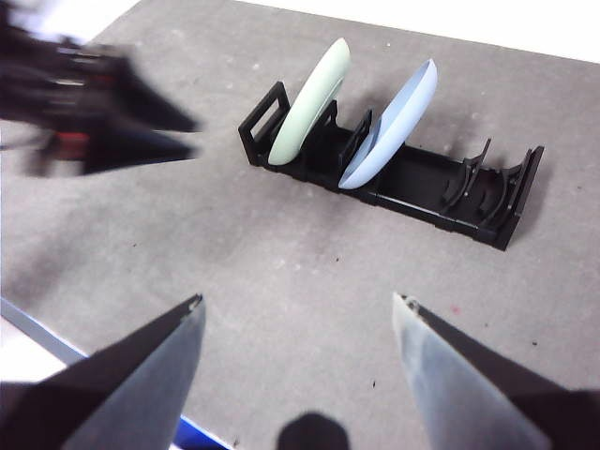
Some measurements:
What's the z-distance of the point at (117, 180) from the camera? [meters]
0.70 m
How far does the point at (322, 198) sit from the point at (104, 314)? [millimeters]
338 mm
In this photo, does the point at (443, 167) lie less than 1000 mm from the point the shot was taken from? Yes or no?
yes
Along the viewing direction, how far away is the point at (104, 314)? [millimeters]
565 mm
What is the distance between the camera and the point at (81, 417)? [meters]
0.07 m
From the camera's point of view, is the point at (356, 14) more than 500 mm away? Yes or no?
yes
